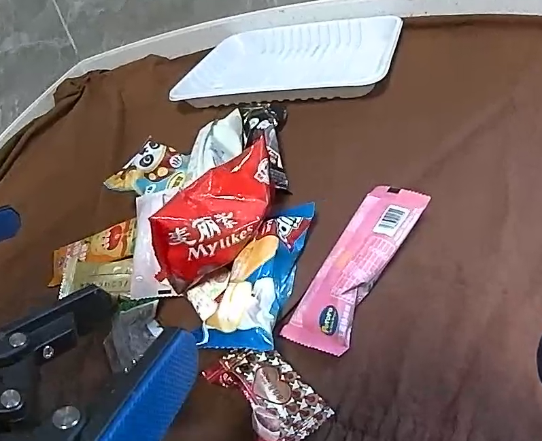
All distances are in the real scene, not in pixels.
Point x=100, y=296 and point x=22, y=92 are 29.6 in apart.
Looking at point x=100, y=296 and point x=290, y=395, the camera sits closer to point x=100, y=296.
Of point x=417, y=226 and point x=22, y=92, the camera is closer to point x=417, y=226.
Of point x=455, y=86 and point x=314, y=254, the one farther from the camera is point x=455, y=86.
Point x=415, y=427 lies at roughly 7.5 in from the camera.
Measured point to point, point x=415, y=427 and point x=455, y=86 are 13.9 in apart.
